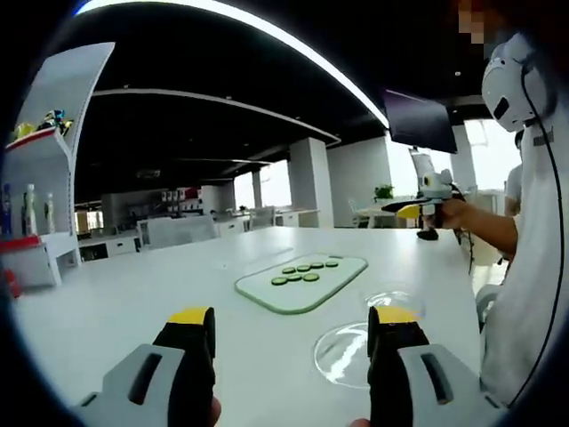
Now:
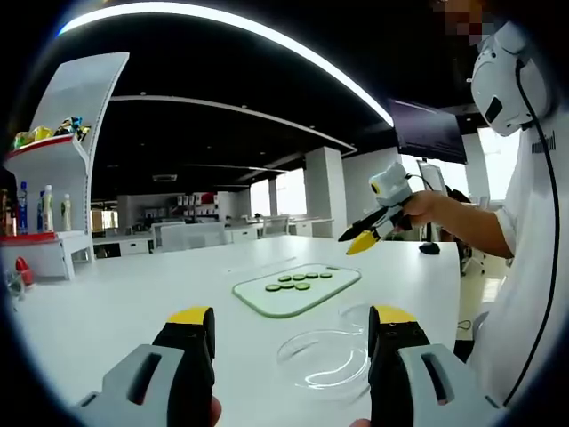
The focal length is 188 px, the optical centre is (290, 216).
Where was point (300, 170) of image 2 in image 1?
[284, 161]
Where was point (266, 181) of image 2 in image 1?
[249, 174]
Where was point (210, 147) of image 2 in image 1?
[194, 140]
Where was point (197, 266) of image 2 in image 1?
[190, 262]
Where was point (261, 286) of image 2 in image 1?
[266, 279]
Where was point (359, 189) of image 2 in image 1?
[344, 180]
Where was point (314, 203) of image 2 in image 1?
[299, 194]
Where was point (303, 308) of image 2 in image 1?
[317, 301]
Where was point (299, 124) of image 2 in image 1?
[284, 116]
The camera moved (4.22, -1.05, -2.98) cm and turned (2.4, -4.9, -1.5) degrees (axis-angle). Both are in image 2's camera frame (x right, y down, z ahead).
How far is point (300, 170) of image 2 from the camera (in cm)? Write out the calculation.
In image 1: (284, 161)
Lens distortion: small
Without the rotation = (284, 161) rotated by (-2.4, 4.9, 1.5) degrees = (301, 169)
Parallax in x = 301 - 300 = 1 px, too small to triangulate
Estimated depth ≈ 590.9 cm
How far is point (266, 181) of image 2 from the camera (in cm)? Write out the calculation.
In image 1: (249, 174)
Lens distortion: small
Without the rotation = (249, 174) rotated by (-2.4, 4.9, 1.5) degrees = (267, 182)
Parallax in x = 267 - 266 = 1 px, too small to triangulate
Estimated depth ≈ 616.4 cm
